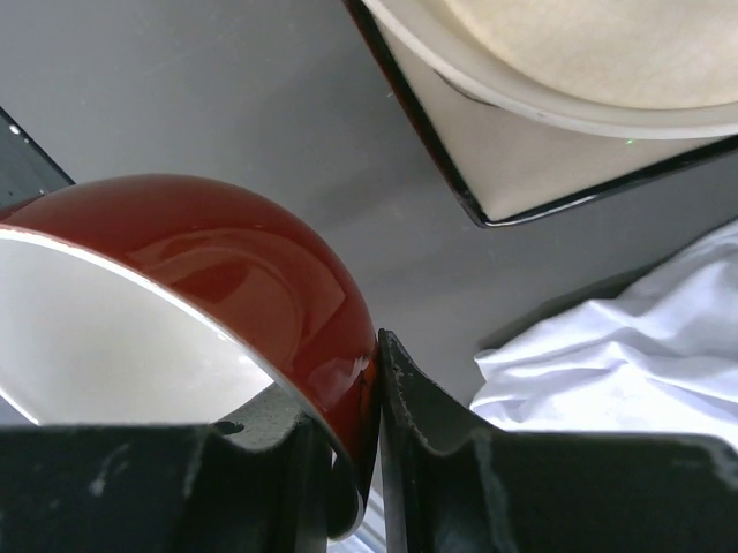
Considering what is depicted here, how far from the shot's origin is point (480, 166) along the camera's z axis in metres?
0.166

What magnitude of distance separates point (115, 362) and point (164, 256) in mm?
90

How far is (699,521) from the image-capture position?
30 millimetres

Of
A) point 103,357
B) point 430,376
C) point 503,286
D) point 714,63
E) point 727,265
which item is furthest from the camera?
point 430,376

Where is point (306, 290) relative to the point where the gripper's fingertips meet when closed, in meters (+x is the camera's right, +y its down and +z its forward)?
(-0.010, -0.018, -0.054)

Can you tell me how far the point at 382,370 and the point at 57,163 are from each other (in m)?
0.210

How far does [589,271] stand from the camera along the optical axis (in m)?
0.205

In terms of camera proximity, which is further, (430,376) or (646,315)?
(430,376)

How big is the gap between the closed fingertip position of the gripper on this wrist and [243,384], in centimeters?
4.6

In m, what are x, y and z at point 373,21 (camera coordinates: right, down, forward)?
(0.001, -0.082, 0.143)

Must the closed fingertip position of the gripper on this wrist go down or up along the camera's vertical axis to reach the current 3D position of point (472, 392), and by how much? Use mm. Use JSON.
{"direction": "down", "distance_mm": 48}

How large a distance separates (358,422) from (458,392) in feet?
0.632

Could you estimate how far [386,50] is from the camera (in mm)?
147

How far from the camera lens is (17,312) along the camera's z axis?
0.120 meters

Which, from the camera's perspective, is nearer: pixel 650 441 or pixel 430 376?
pixel 650 441

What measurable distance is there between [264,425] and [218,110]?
0.158 m

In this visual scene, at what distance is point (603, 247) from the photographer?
196 millimetres

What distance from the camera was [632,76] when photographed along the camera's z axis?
0.386ft

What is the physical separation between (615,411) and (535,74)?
0.165 m

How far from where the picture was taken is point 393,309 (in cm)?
24.4

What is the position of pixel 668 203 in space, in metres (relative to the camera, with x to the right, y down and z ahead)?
(0.119, -0.031, 0.178)

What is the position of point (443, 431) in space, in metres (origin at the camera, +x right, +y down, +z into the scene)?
(0.012, 0.024, 0.072)

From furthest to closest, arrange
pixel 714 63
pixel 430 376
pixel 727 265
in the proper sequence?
1. pixel 430 376
2. pixel 727 265
3. pixel 714 63

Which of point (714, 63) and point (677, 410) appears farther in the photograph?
point (677, 410)

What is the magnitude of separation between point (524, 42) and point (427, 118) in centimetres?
4.7

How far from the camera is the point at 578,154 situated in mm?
156

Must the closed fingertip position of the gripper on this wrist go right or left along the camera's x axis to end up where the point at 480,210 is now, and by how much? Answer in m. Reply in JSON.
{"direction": "right", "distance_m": 0.047}
